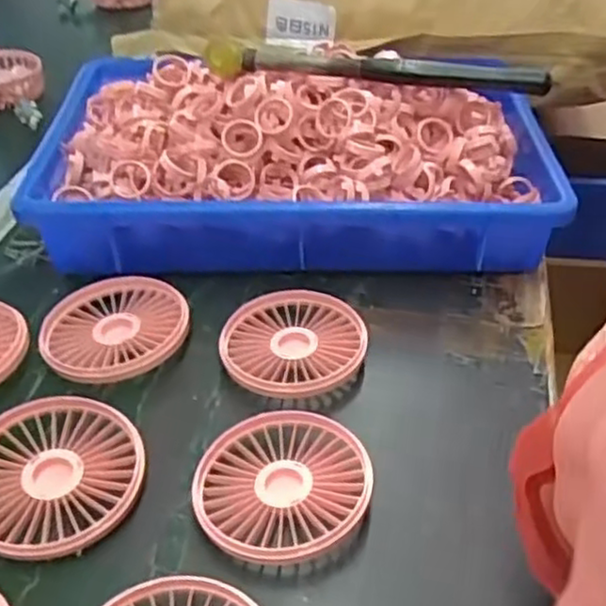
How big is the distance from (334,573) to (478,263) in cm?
24.7

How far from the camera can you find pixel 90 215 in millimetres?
463

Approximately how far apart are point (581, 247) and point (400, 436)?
0.565 meters

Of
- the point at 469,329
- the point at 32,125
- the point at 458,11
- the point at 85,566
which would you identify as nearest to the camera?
the point at 85,566

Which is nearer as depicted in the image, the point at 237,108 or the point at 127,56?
the point at 237,108

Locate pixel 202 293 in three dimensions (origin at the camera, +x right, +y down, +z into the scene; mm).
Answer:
(-66, -6, 485)

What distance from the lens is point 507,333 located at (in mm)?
455

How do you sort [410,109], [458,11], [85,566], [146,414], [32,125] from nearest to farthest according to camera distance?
[85,566]
[146,414]
[410,109]
[458,11]
[32,125]

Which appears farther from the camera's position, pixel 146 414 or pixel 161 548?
pixel 146 414

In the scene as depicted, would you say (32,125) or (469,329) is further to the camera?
(32,125)

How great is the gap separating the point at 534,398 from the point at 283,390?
14.8 centimetres

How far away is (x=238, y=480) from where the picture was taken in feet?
1.188

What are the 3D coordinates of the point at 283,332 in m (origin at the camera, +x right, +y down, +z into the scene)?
(-0.011, 0.019, 0.439)

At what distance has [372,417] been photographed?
1.302 feet

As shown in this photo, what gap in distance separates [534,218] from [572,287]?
452mm

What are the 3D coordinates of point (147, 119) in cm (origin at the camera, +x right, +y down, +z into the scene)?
(-10.8, -12.8, 51.8)

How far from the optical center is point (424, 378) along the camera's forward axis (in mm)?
426

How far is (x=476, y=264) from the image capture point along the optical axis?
19.30 inches

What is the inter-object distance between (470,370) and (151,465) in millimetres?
196

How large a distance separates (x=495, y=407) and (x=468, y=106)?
0.226 meters

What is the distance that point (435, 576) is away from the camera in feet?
1.068

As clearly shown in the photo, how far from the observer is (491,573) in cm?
32.4

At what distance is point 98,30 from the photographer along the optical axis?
102.2cm
